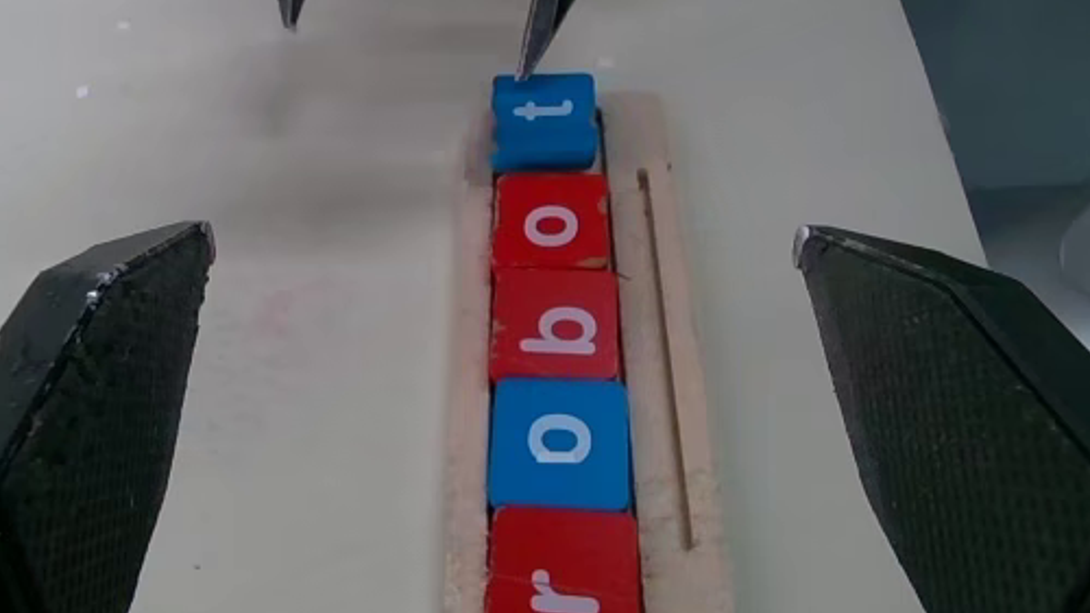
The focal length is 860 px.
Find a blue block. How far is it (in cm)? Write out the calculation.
Location: (561, 430)
Opposite edges: (491, 445), (628, 445)
Span in pixels = 628 - 491 = 137 px
Physical span ≈ 3.0 cm
Depth = focal length * physical span / span in pixels = 860 * 3.0 / 137 = 18.8 cm
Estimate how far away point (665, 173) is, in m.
0.237
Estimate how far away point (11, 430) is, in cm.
6.0
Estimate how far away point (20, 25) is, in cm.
31.3
